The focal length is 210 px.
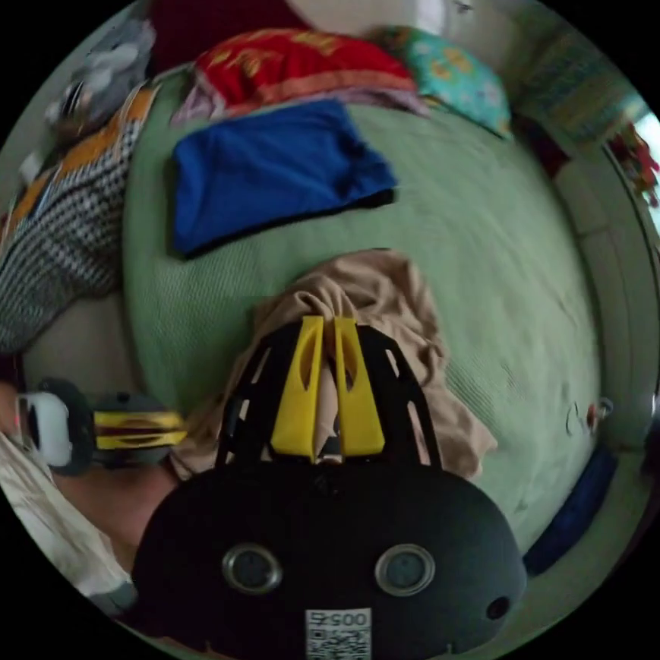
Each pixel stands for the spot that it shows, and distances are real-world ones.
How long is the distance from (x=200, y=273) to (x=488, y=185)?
706 millimetres

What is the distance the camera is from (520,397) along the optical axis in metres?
0.34

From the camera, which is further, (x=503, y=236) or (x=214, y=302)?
(x=503, y=236)

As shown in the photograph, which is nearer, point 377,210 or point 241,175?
point 241,175

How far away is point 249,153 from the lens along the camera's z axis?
0.24 metres

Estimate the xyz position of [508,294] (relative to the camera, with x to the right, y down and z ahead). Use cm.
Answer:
(38.1, -7.4, 35.2)

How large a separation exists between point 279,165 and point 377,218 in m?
0.17

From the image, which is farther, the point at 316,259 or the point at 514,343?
the point at 514,343

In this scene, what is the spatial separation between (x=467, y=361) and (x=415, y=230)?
238 mm

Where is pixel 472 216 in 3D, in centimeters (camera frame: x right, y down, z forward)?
(31.0, -24.7, 35.8)

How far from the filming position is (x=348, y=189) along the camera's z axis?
0.889 ft

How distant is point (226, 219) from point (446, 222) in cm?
38.1

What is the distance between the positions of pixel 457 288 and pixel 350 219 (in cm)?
21.6

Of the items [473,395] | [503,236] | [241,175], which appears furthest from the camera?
[503,236]

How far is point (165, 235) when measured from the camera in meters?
0.25

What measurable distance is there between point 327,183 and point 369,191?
63 millimetres

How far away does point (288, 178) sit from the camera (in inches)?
10.00

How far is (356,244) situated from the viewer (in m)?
0.29

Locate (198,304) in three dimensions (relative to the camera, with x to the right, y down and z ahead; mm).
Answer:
(-184, -34, 264)

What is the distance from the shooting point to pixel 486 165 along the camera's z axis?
1.364 ft

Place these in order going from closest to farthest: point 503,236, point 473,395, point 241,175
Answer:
point 241,175 → point 473,395 → point 503,236

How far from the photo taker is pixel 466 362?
0.30m

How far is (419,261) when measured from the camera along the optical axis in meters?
0.31
